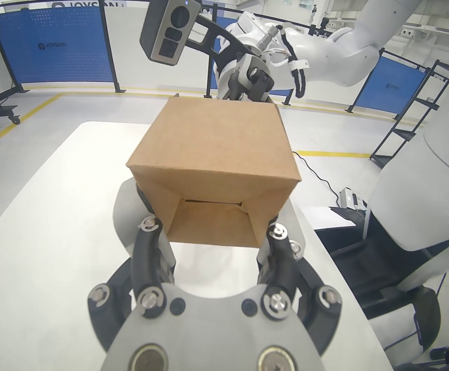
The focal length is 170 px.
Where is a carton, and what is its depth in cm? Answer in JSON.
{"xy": [213, 147], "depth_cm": 8.4}
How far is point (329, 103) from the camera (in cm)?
315.0
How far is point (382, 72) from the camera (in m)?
2.72
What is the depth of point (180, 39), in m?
0.16
